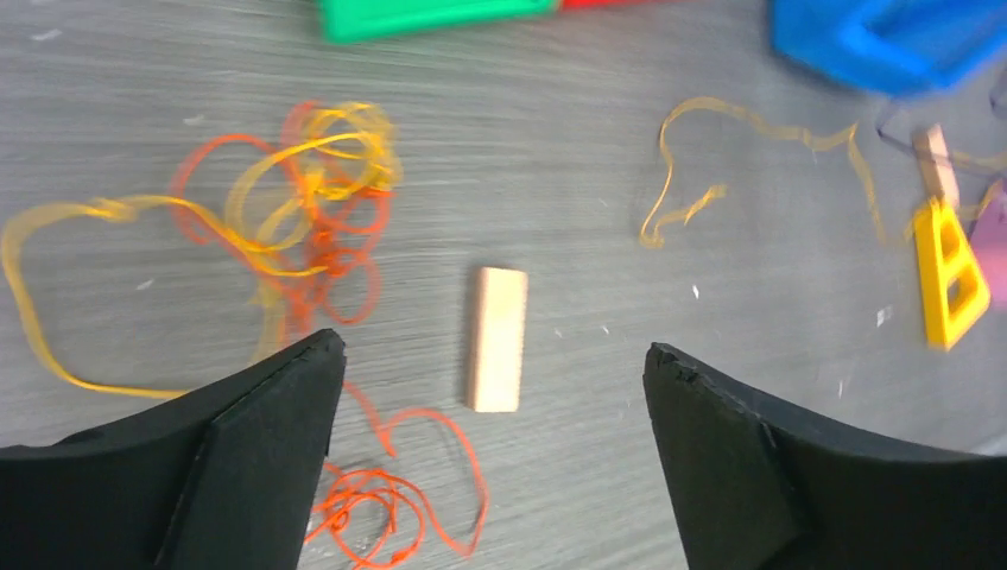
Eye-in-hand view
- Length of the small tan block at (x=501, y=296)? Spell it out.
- seventy-three millimetres
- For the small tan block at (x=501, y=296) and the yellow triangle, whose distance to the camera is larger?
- the yellow triangle
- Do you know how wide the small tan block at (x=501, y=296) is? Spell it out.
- twenty-seven millimetres
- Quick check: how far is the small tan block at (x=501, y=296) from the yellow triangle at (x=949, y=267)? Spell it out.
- four hundred sixty-nine millimetres
